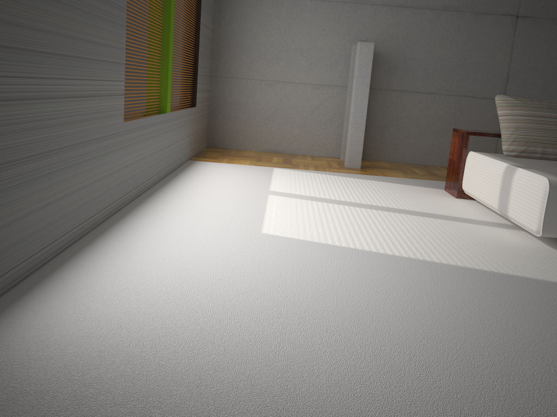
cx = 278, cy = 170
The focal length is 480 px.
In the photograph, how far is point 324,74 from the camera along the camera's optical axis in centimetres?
725

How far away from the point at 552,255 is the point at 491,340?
1.63m

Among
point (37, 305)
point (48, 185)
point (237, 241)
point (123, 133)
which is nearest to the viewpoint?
point (37, 305)

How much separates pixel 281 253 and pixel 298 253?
0.11m

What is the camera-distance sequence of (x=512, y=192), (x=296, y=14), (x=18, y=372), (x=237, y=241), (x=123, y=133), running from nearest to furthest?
1. (x=18, y=372)
2. (x=237, y=241)
3. (x=123, y=133)
4. (x=512, y=192)
5. (x=296, y=14)

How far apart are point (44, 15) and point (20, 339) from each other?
1.47 meters

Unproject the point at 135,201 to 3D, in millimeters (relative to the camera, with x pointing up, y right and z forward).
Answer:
(-257, -1161, 3909)

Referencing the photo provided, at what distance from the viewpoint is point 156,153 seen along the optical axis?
4.54 m

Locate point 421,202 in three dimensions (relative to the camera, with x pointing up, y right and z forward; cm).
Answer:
(-32, 142, 476)

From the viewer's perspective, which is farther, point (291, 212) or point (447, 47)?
point (447, 47)

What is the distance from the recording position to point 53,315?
2.01m

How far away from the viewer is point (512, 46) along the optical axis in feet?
23.3

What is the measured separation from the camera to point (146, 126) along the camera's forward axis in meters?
4.11

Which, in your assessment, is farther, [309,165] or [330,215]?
[309,165]

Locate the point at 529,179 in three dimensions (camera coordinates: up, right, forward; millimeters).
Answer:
(-76, 1923, 3684)

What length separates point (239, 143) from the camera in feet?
24.4

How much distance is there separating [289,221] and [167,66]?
2099mm

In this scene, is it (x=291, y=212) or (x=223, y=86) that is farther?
(x=223, y=86)

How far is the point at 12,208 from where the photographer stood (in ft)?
7.09

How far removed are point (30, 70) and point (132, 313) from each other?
1.20 meters

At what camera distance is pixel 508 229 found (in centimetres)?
398

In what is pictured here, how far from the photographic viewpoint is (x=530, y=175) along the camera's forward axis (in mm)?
3700

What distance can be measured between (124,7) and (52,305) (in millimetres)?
2139
